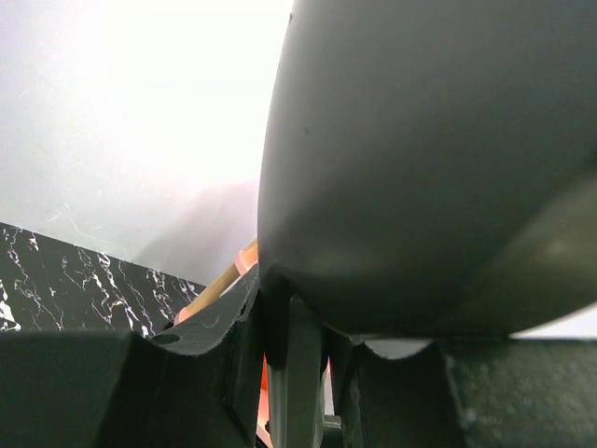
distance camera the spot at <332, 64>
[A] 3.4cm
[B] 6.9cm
B
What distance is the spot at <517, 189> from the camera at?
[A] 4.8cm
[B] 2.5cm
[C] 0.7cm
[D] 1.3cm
A
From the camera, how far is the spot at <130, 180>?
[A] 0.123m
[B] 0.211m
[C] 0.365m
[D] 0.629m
D
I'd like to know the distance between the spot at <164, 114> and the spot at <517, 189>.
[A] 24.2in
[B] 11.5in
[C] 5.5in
A
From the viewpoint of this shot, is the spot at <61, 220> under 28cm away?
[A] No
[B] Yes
A
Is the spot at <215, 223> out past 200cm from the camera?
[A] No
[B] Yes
A
